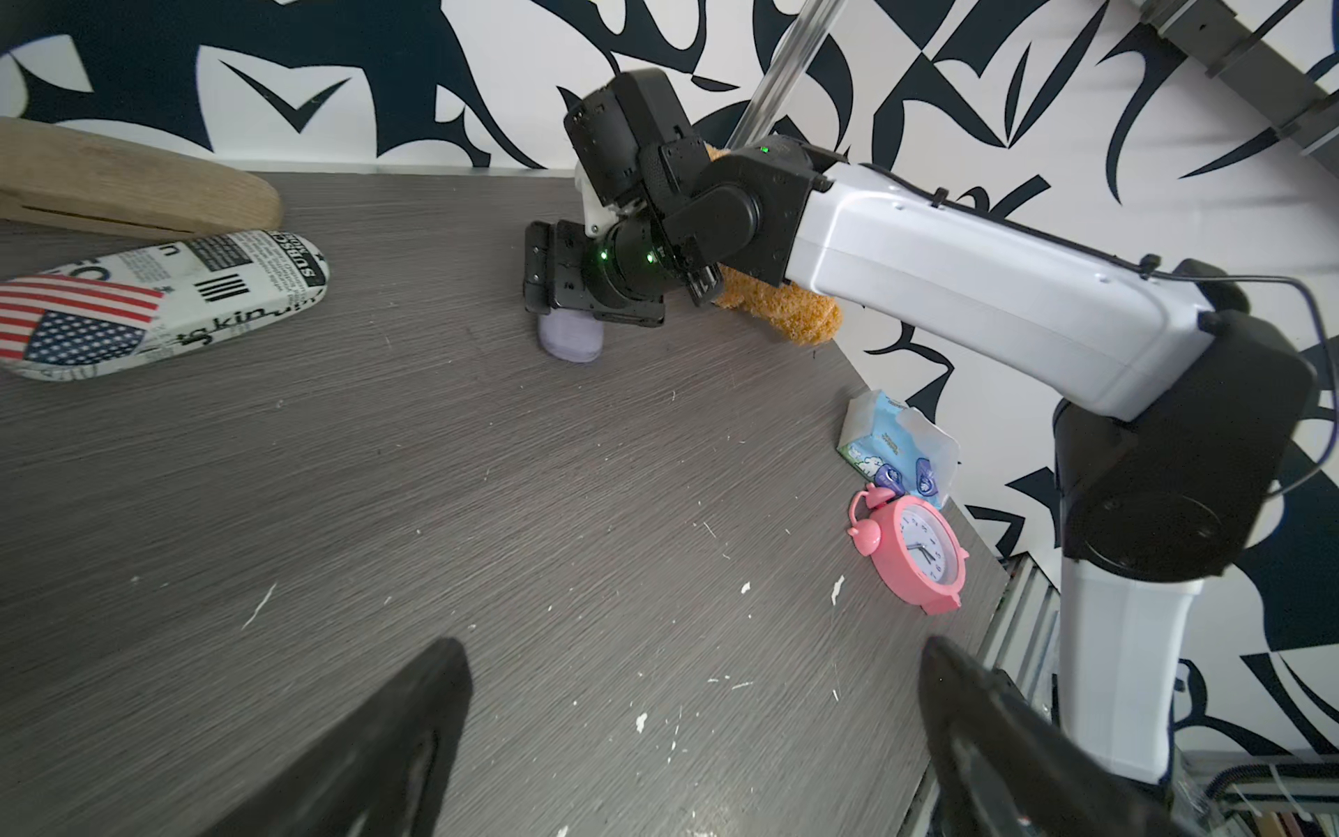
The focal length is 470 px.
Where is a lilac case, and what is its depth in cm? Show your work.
Location: (570, 339)
Edges: (537, 332), (603, 340)
Apparent size = √((603 - 537)² + (340 - 332)²) = 66 px
Physical size ≈ 6.2 cm
Distance from the camera = focal length × physical size / apparent size = 470 × 6.2 / 66 = 44.2 cm
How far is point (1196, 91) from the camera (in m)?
0.451
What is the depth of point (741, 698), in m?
0.372
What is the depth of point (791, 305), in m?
0.571
